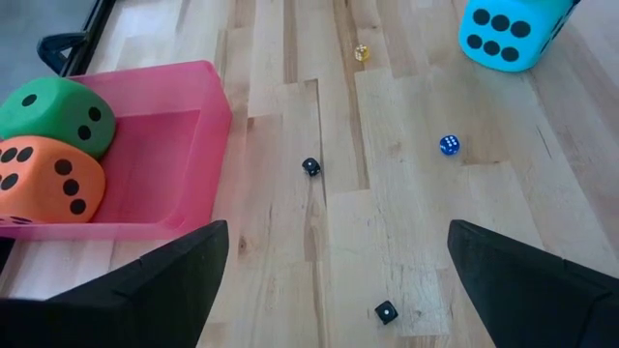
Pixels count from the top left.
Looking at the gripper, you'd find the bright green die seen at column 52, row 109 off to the left in this shot.
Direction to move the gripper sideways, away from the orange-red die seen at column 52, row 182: right.
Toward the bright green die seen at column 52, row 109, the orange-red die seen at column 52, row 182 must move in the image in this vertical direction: up.
